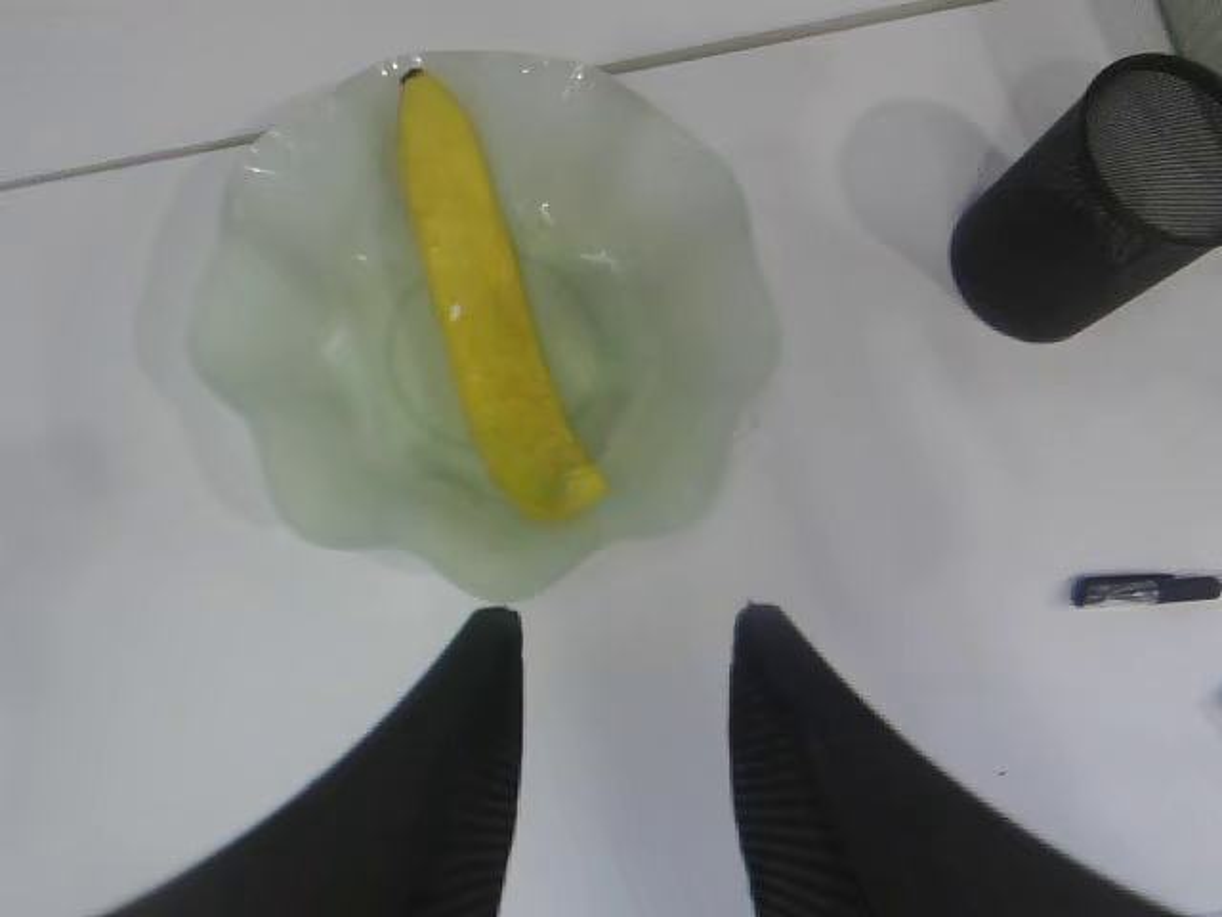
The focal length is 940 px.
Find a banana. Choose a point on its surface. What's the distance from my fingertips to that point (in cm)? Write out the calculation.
Where the fingertips would meet: at (630, 675), depth: about 12.0 cm
Banana: at (537, 459), depth: about 34.1 cm
Ahead = object depth - fingertip depth = 34.1 - 12.0 = 22.1 cm
Right of the fingertips: about -3.0 cm
Down from the fingertips: about -2.0 cm
Total distance = sqrt(ahead^2 + right^2 + down^2) = sqrt(22.1^2 + (-3.0)^2 + (-2.0)^2) = 22.4 cm
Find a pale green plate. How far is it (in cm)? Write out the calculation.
Location: (316, 335)
Opposite edges: (250, 424), (742, 197)
Size in the image = sqrt((742 - 250)^2 + (424 - 197)^2) = 542 px
True size: about 21.0 cm
Distance from the camera = focal length * true size / size in the image = 940 * 21.0 / 542 = 36.4 cm
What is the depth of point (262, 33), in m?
0.437
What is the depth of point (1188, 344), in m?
0.459
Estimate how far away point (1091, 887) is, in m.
0.064
